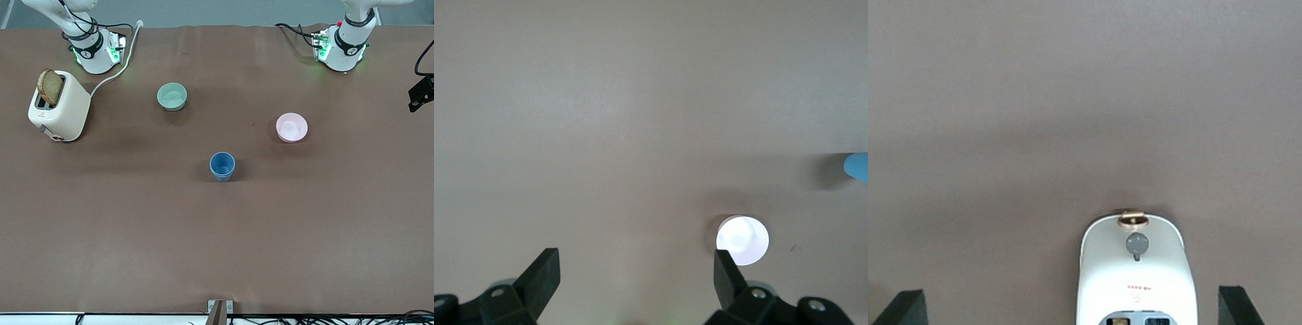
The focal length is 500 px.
Query: The gripper should point straight at the toaster at (1138, 315). How far must it move in each in-plane direction?
Result: Right 5.0 cm; down 21.0 cm.
Query: In the approach direction, what's the distance between the fingertips and the toaster at (1138, 315)?
Result: 37.1 cm.
